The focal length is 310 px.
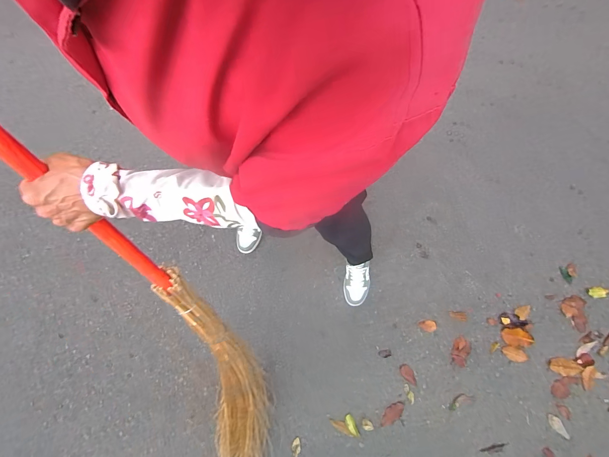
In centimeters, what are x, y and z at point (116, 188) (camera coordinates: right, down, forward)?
(-21.4, -4.5, 35.6)

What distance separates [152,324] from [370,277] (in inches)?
31.39

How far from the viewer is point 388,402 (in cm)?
102.9

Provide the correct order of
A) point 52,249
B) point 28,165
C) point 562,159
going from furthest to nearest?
point 562,159, point 52,249, point 28,165

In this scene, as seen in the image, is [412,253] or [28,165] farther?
[412,253]

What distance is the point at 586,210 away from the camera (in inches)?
48.41

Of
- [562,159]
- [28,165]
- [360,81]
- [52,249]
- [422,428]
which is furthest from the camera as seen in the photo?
[562,159]

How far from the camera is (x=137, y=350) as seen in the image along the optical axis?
3.524 ft

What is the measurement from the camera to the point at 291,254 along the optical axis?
1.193 metres

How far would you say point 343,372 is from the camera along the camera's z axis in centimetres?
106.8

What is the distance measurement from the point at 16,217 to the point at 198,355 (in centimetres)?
89.8

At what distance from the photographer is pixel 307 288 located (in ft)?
3.809

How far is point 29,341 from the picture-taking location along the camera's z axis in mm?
1074

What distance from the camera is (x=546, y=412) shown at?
1.010m

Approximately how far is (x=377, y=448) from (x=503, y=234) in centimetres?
89.0

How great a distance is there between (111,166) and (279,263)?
844 mm

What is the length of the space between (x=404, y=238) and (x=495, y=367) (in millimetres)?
525

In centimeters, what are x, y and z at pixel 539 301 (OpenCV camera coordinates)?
(84.6, 26.4, 112.5)

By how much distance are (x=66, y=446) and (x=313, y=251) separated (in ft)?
3.305

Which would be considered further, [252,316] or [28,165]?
[252,316]

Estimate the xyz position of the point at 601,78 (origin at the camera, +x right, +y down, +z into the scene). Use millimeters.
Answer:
(1431, -724, 1508)

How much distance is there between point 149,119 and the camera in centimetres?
22.1

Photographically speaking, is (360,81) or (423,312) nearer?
(360,81)
